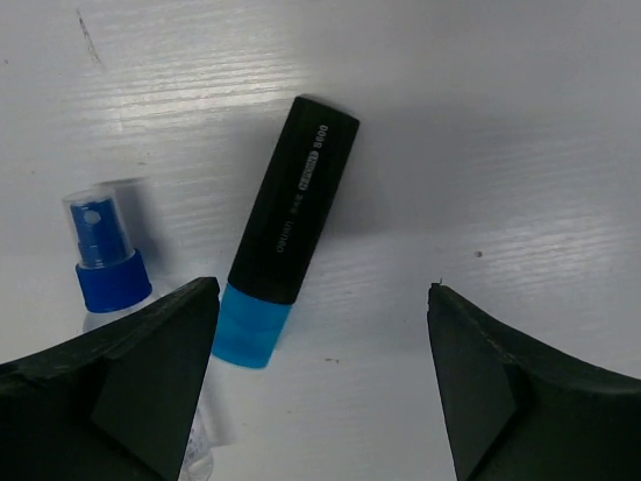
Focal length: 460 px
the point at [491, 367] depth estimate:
8.4 cm.
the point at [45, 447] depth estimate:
6.5 cm.
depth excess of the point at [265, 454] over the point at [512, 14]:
6.9 cm.
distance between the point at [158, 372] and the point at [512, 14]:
15.2 cm.
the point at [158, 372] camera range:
10.4 cm.
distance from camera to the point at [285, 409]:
20.8 cm.
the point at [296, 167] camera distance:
15.6 cm.
